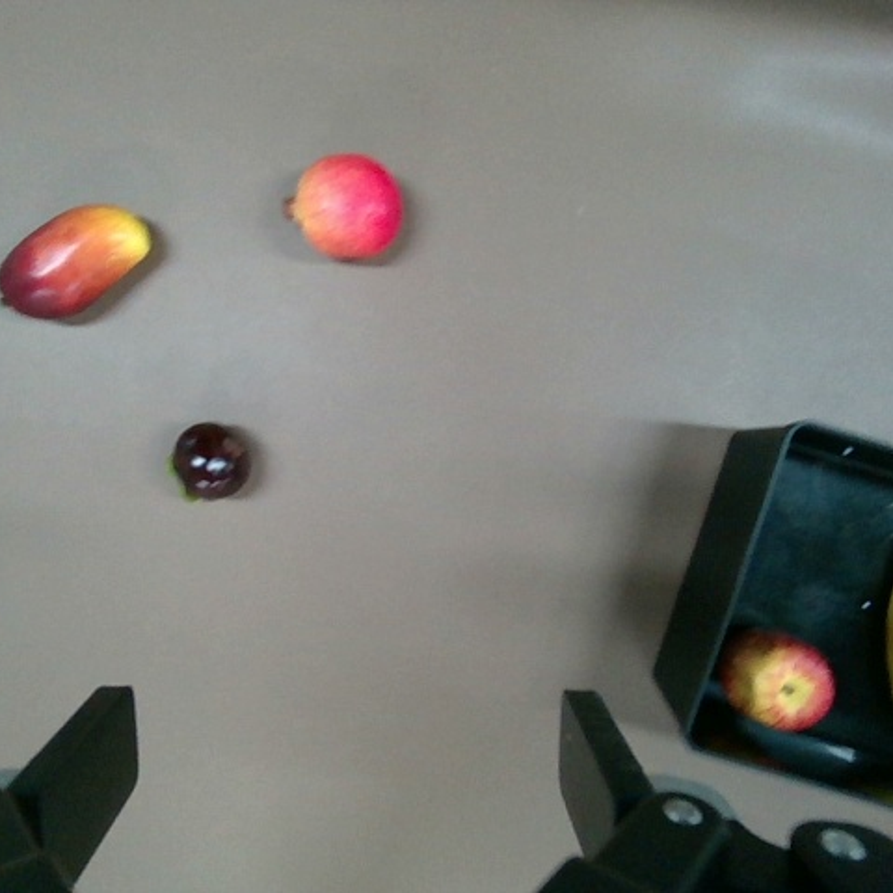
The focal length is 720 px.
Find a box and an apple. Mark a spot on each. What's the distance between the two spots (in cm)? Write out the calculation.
Box: pixel (819, 512), depth ≈ 58.4 cm
Apple: pixel (778, 679), depth ≈ 53.1 cm
Offset across the image ≈ 13.5 cm
Depth offset = 58.4 - 53.1 = 5.3 cm
Straight-line distance = sqrt(offset across the image^2 + depth offset^2) = sqrt(13.5^2 + 5.3^2) = 14.5 cm
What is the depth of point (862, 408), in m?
0.58
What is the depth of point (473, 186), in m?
0.57
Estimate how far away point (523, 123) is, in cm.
56.4
